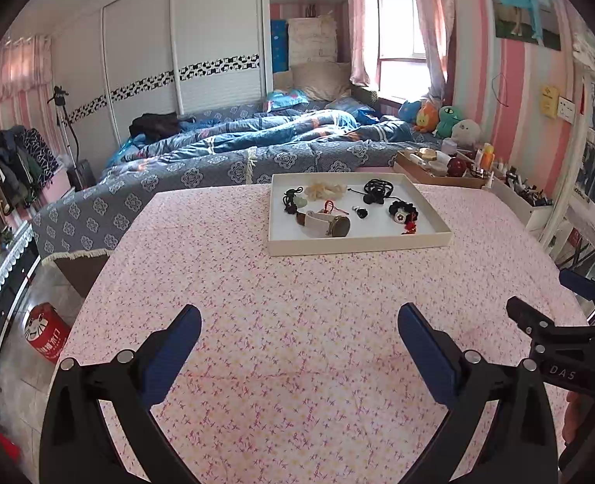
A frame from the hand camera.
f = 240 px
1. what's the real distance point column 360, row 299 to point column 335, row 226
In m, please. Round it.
approximately 0.13 metres
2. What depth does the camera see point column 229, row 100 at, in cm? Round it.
approximately 225 centimetres
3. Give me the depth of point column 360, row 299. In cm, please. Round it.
approximately 32 centimetres
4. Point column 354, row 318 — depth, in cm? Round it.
approximately 29 centimetres
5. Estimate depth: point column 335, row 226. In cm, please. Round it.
approximately 39 centimetres
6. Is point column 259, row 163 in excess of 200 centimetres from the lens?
no
